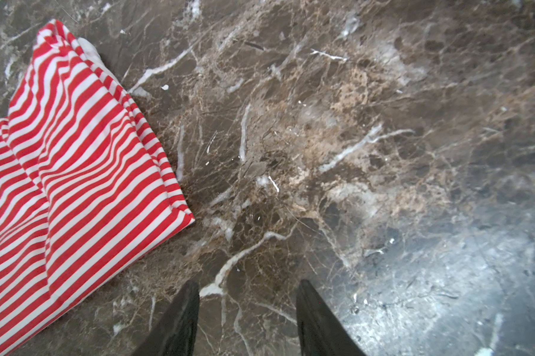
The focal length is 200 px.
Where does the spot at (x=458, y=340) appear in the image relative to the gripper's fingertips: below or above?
The spot at (x=458, y=340) appears below the gripper's fingertips in the image.
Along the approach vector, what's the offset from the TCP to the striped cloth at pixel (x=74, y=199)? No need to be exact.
The striped cloth at pixel (x=74, y=199): 6 cm.
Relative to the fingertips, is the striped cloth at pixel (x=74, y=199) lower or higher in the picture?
The striped cloth at pixel (x=74, y=199) is higher in the picture.
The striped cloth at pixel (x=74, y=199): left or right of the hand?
The answer is left.
